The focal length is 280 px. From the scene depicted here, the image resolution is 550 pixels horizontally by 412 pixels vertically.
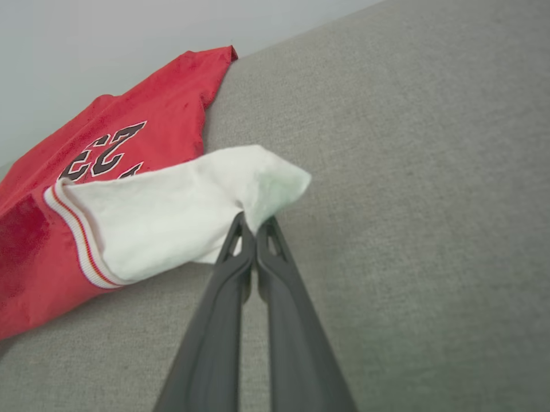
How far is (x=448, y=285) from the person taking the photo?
0.443 ft

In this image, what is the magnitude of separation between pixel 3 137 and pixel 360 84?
0.79 m

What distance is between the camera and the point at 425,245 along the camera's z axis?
147 millimetres

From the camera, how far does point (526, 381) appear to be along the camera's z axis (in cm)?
11.1

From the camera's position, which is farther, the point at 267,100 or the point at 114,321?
the point at 267,100

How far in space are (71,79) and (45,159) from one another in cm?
24.8

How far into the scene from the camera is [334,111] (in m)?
0.22

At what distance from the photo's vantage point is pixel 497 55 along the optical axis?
205 millimetres

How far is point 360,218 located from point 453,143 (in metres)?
0.07

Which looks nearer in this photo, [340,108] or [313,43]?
[340,108]

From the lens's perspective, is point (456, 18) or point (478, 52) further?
point (456, 18)

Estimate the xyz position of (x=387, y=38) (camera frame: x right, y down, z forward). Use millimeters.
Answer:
(103, -153, 259)

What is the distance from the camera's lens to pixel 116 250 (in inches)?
5.11

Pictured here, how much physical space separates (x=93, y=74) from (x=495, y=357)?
66.2cm

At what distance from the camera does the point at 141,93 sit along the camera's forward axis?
360 mm

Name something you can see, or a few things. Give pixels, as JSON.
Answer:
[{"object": "garment", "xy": [115, 171]}]

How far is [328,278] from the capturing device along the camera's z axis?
151 millimetres

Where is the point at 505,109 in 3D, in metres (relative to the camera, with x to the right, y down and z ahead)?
(0.141, -0.059, 0.176)
